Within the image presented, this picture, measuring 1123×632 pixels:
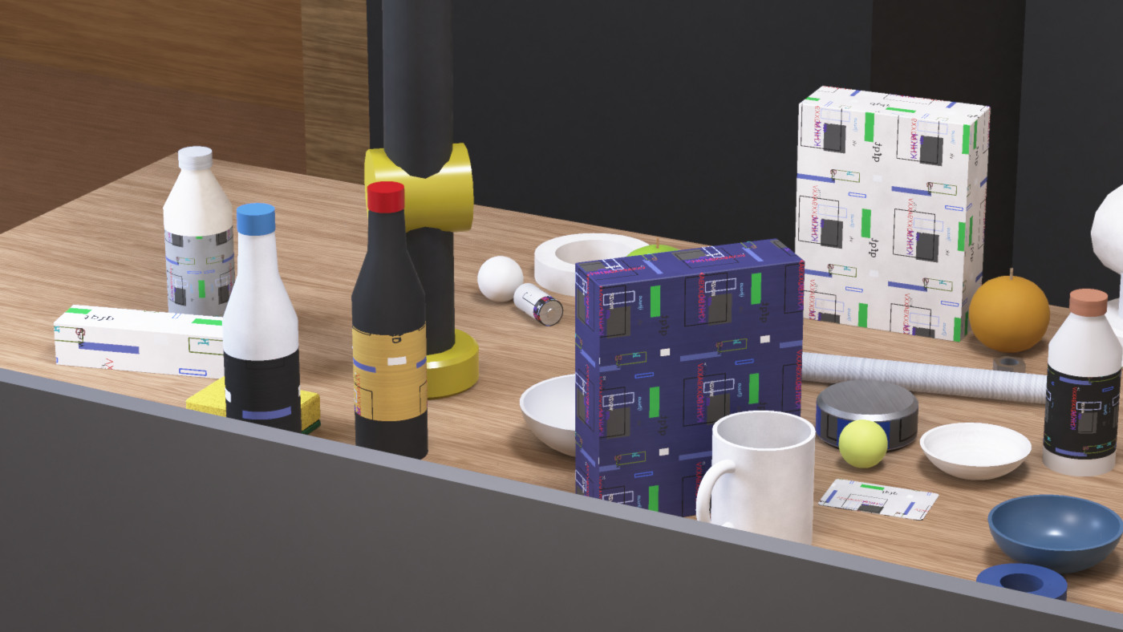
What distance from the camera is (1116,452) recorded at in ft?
8.390

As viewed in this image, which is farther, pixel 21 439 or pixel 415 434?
pixel 415 434

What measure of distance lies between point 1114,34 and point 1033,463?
135.1 cm

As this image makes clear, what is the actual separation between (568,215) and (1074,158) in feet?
2.186

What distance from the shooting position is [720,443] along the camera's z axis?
235.1cm

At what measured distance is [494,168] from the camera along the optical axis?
3680 mm

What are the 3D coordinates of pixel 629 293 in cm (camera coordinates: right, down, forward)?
(5.2, -1.7, 235.5)

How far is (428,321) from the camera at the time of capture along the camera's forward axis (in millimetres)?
2660

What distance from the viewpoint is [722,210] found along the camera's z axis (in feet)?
11.638

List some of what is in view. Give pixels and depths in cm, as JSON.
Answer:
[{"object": "card", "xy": [878, 500], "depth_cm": 246.7}, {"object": "ball", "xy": [500, 278], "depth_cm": 286.6}]

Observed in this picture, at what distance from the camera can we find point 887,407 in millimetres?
2559

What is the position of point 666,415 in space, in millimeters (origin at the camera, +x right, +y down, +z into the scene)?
(82, 77, 2402)

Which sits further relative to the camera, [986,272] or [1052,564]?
[986,272]

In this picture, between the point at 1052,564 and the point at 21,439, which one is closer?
the point at 21,439

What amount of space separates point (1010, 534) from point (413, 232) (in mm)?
585

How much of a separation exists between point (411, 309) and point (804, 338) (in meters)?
0.461

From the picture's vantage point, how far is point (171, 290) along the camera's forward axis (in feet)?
9.154

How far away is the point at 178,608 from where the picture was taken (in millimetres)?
2144
